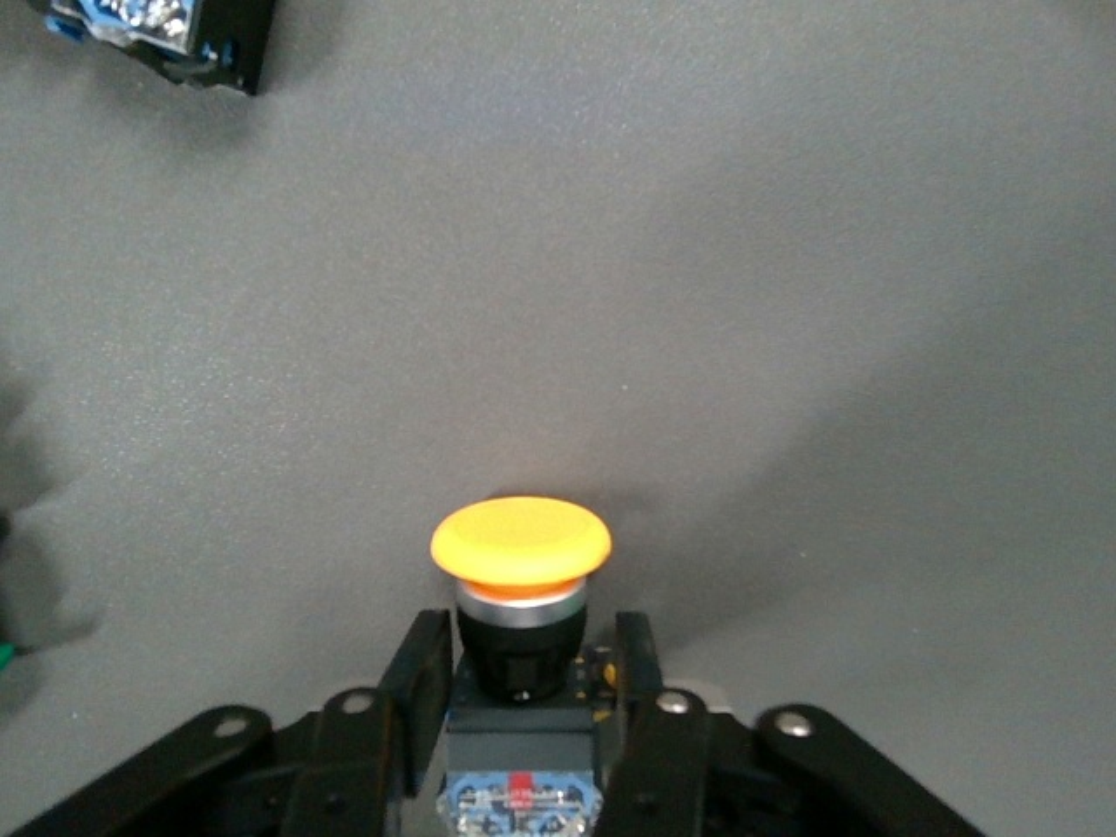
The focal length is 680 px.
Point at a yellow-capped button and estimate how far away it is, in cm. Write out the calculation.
Location: (510, 541)
Endpoints: (431, 542), (609, 542)
Size in pixels = 609 − 431 = 178 px
Real size ≈ 3.7 cm
Depth = focal length × real size / size in pixels = 680 × 3.7 / 178 = 14.1 cm
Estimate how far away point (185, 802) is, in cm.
9.5
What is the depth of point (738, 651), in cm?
17.5
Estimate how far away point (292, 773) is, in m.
0.10
